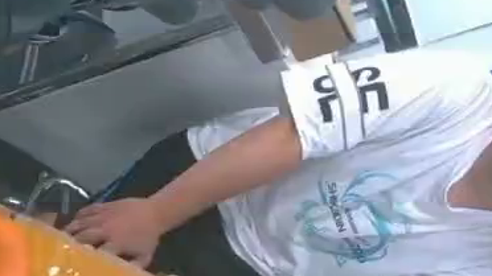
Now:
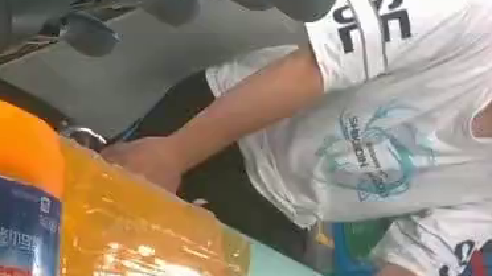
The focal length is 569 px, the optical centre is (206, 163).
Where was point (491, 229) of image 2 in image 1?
out of view
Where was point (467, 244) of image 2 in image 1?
out of view
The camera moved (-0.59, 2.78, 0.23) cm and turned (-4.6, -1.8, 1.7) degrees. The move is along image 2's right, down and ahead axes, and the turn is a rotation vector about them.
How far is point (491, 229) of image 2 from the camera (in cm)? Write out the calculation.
Match in image 1: out of view, so can't triangulate
Estimated depth ≈ 93.2 cm
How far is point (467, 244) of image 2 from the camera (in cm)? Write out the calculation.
Match in image 1: out of view, so can't triangulate
Estimated depth ≈ 93.8 cm
